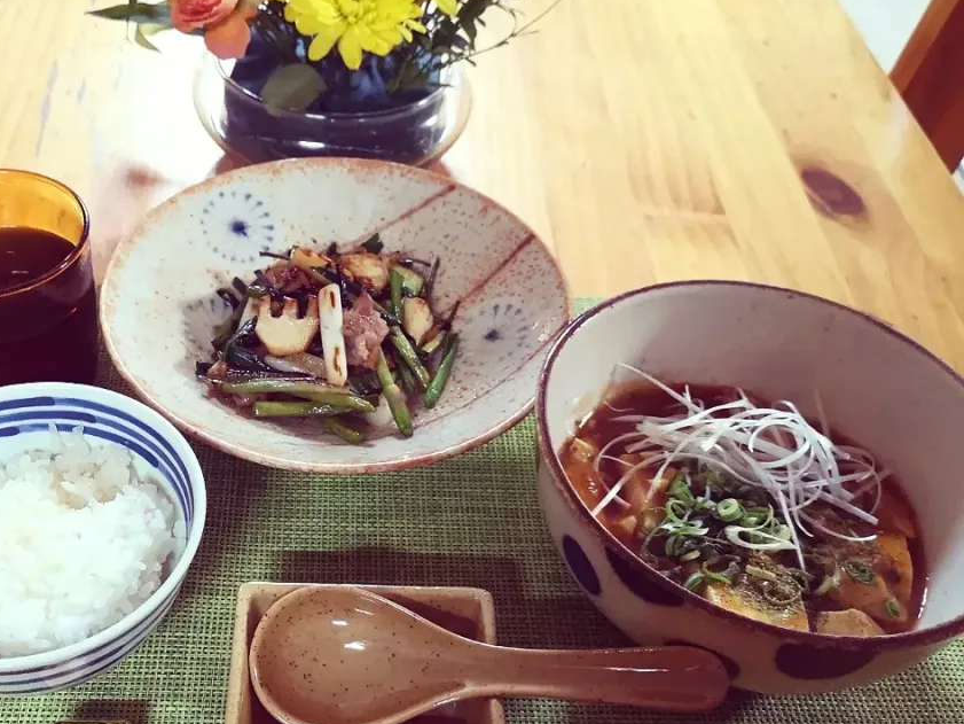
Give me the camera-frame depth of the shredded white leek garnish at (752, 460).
50.7 centimetres
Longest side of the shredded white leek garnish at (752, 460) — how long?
9.6 centimetres
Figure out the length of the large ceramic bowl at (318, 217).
18.7 centimetres
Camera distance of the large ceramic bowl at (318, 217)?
61.5 centimetres
